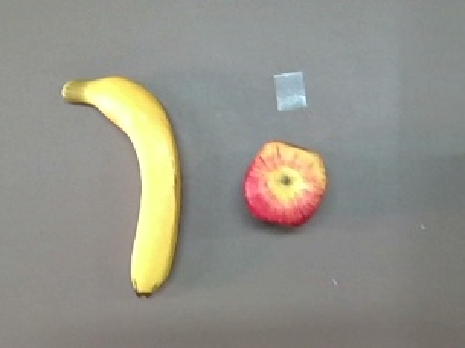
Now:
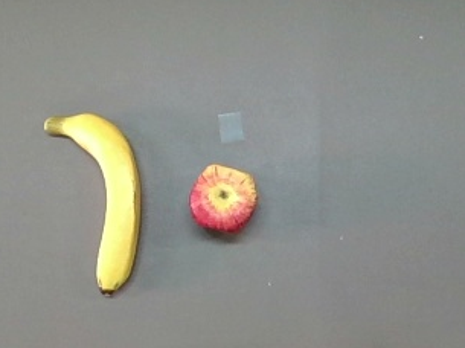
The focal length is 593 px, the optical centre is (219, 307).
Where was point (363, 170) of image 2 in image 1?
[453, 143]
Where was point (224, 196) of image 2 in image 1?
[287, 182]
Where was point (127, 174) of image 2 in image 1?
[165, 153]
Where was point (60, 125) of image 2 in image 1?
[81, 92]
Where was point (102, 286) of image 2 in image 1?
[138, 288]
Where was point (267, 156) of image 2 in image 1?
[335, 127]
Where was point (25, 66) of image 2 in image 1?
[36, 16]
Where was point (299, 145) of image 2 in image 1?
[374, 113]
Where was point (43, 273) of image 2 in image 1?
[67, 270]
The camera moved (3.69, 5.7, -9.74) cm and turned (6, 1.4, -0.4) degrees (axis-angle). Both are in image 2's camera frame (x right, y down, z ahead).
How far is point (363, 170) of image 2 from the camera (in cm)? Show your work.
Match in image 1: (453, 143)
Lens distortion: small
Corrected for the turn = (453, 143) rotated by (-6, -1.4, 0.4) degrees = (432, 211)
Disparity in x = 432 - 363 = 69 px
Pixels from centre = 432 - 219 = 213 px
Depth = (focal length * move right - pixels from centre * move ahead) / disparity = (593 * 3.69 - 213 * (-9.74)) / 69 = (2188.17 - (-2074.62)) / 69 = 4262.79 / 69 = 61.8 cm
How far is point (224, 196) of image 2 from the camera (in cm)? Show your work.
Match in image 1: (287, 182)
Lens distortion: small
Corrected for the turn = (287, 182) rotated by (-6, -1.4, 0.4) degrees = (272, 246)
Disparity in y = 246 - 196 = 50 px
Pixels from centre = 246 - 307 = -61 px
Depth = (focal length * move down - pixels from centre * move ahead) / disparity = (593 * 5.7 - (-61) * (-9.74)) / 50 = (3380.1 - 594.14) / 50 = 2785.96 / 50 = 55.7 cm
